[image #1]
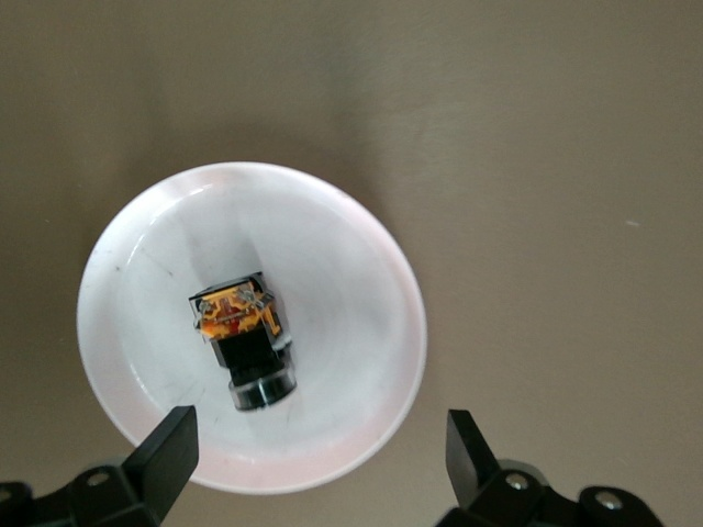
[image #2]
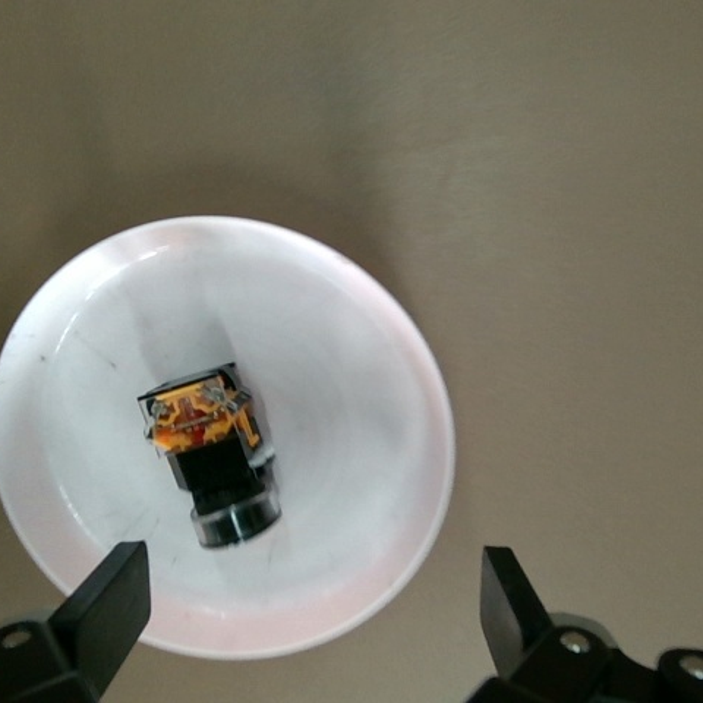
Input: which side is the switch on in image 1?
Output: left
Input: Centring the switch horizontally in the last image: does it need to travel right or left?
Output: right
